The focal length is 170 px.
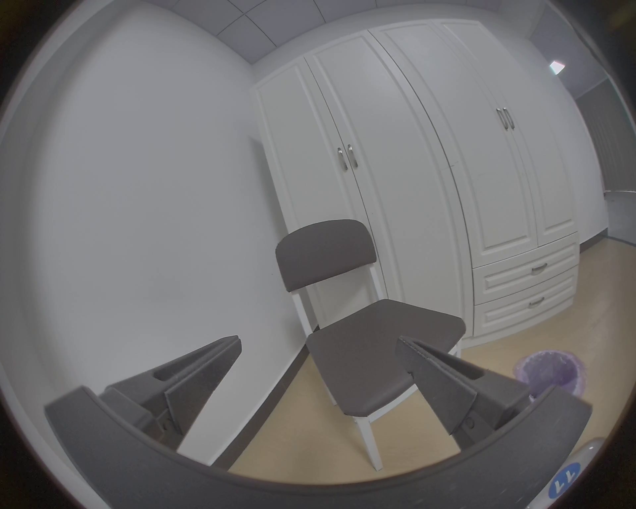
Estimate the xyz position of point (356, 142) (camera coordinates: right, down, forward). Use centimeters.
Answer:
(16.9, -49.1, 65.4)

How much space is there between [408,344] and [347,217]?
2.304 feet

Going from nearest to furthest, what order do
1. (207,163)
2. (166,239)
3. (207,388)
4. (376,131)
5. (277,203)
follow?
(207,388)
(166,239)
(376,131)
(207,163)
(277,203)

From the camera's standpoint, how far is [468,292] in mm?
603

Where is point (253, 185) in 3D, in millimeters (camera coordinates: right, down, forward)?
(-418, -457, 1039)

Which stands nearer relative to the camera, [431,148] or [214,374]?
[214,374]

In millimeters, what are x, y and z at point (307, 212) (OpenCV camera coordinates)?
(-47, -204, 803)

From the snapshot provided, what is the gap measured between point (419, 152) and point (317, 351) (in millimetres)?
822

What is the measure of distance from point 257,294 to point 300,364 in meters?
0.56

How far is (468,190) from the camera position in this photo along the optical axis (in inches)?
20.91

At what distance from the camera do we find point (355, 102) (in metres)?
0.61

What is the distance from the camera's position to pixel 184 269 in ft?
1.78

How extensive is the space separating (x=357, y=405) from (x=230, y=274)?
70.9 cm

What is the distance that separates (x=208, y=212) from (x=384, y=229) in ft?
2.59

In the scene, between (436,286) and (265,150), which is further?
(265,150)

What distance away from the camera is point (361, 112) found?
2.007 feet

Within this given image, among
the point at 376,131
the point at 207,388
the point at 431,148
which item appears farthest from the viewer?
the point at 376,131

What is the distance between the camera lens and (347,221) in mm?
669

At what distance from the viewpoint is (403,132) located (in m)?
0.57

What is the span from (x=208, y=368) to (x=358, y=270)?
2.449 ft

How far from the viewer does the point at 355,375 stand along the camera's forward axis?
12.94 inches

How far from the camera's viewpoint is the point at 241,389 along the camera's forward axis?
59.0cm

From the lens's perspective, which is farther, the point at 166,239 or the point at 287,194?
the point at 287,194
